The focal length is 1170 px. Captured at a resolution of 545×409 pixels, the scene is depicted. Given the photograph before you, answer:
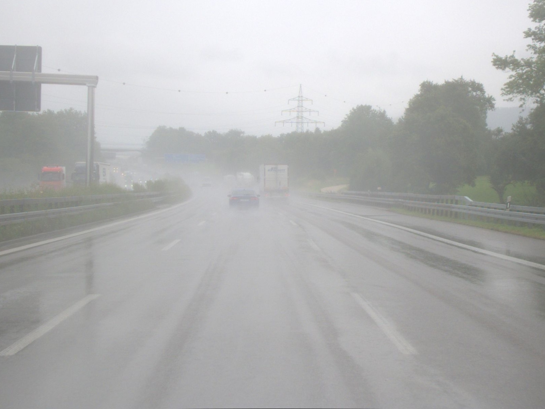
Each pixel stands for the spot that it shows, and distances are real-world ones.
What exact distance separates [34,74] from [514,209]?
3328 centimetres

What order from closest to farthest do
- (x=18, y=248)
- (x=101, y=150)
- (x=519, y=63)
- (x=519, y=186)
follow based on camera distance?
(x=18, y=248) < (x=519, y=186) < (x=101, y=150) < (x=519, y=63)

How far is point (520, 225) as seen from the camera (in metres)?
42.2

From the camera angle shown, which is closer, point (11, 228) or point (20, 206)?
point (11, 228)

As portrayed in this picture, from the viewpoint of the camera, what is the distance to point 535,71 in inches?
2964

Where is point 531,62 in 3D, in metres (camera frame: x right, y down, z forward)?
(15.90, -8.63, 71.65)

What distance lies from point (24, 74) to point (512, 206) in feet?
110

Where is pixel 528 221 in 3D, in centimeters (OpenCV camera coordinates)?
(920, 60, 4198)

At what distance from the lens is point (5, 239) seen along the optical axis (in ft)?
103

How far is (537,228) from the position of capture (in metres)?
38.9

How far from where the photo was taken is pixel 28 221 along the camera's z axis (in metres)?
34.4

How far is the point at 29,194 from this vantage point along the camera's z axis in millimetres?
38413

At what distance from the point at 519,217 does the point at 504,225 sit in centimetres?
81

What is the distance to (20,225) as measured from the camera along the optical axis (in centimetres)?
3336

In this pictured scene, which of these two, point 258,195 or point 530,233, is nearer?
point 530,233

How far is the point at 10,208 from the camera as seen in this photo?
34.7m

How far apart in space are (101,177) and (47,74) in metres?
6.52

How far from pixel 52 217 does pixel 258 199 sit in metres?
28.8

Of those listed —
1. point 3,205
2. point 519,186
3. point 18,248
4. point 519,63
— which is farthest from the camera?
point 519,63

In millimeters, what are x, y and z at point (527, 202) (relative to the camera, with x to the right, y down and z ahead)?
(9330, -81, 42626)

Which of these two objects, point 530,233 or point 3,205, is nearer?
point 3,205

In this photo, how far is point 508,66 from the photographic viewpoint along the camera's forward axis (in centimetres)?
7219

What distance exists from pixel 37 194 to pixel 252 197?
93.9 ft
